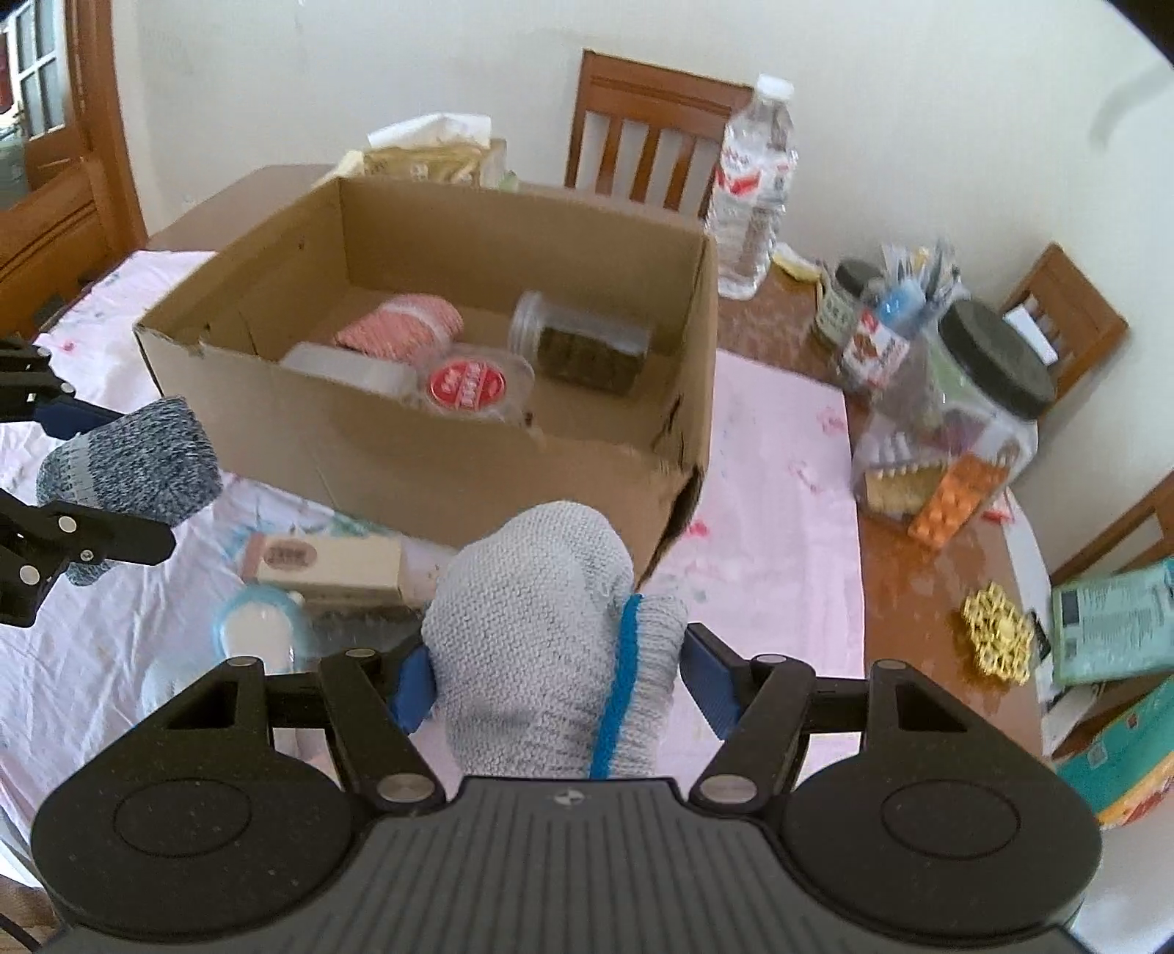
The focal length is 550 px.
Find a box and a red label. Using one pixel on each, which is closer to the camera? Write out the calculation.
Box: pixel (352, 243), depth ≈ 38.3 cm
Red label: pixel (467, 382), depth ≈ 30.3 cm
Depths: 30.3 < 38.3
Answer: red label
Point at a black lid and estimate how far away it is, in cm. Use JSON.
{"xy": [992, 352], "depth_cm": 23.5}
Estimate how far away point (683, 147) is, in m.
1.038
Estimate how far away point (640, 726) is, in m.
0.114
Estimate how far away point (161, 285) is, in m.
0.399
